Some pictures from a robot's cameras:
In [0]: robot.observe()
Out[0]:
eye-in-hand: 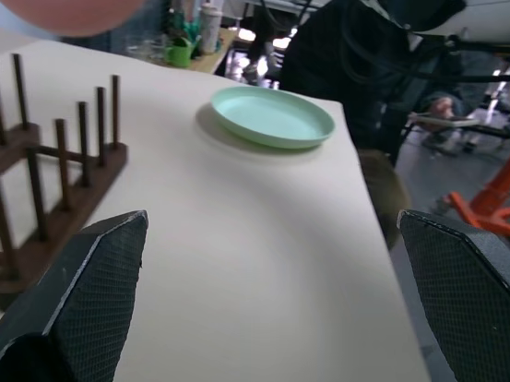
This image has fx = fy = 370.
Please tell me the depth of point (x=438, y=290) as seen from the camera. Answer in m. 0.085 m
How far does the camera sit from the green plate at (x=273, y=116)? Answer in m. 0.602 m
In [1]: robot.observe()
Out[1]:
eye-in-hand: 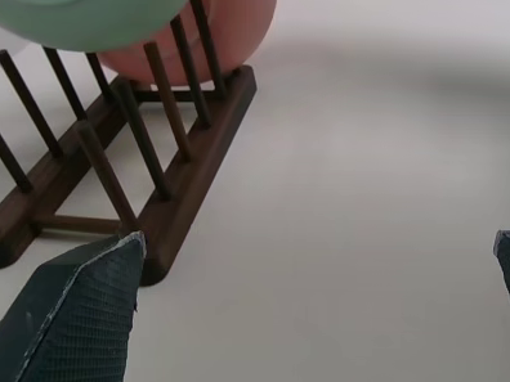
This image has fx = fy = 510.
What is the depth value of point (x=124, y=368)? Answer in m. 0.088 m
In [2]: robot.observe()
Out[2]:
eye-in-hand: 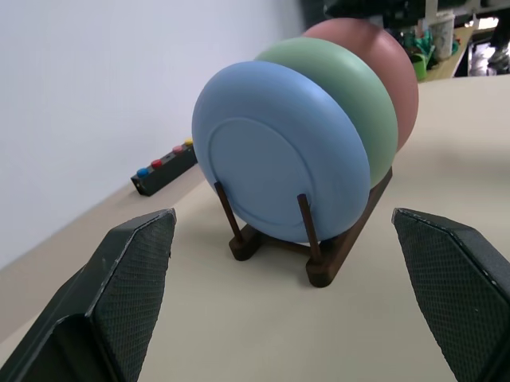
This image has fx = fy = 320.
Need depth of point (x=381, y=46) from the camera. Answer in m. 0.314 m
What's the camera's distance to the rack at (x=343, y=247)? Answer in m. 0.312 m
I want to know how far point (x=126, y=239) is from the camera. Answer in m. 0.072 m
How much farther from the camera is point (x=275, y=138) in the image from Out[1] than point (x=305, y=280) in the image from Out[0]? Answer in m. 0.058 m
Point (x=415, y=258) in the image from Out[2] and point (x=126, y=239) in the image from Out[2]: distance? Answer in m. 0.079 m
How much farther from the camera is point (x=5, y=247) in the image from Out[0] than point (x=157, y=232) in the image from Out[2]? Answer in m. 0.126 m
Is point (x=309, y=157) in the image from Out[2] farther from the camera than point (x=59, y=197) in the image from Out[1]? No
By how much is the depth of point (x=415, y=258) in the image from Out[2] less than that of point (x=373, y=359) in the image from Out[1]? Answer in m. 0.124 m
